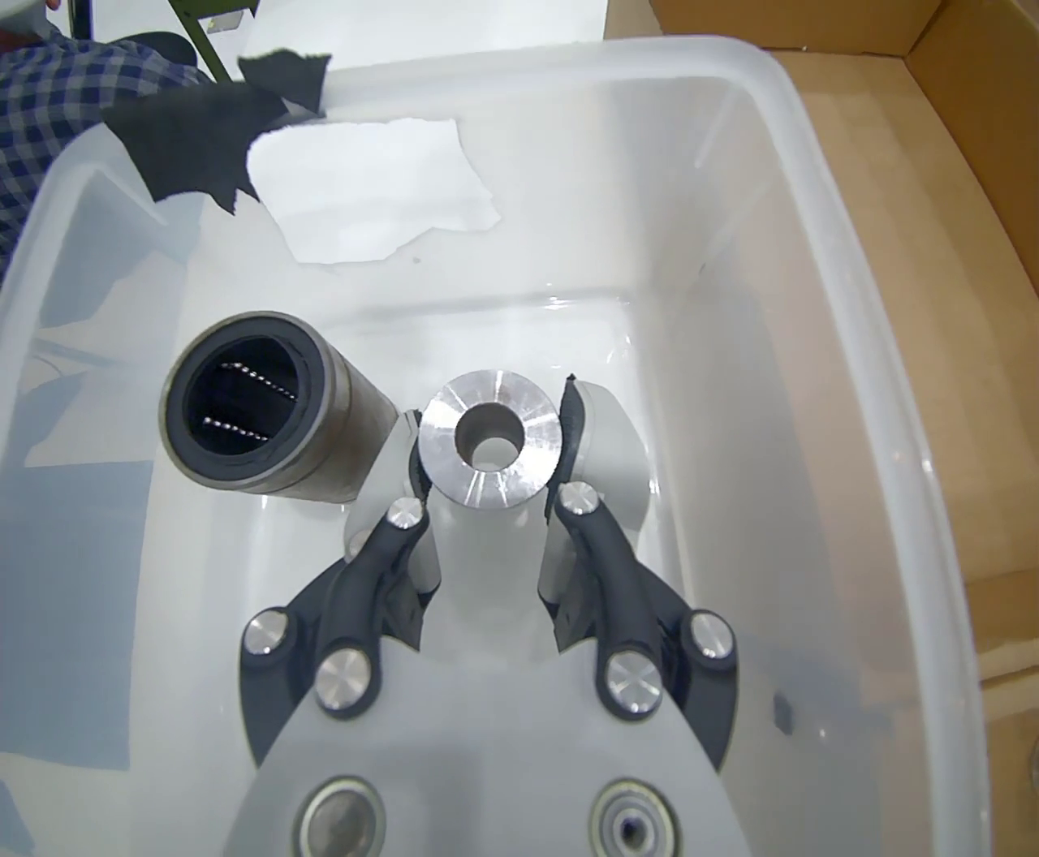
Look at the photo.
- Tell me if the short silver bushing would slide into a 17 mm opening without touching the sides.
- No.
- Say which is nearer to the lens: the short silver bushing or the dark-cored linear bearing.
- The short silver bushing.
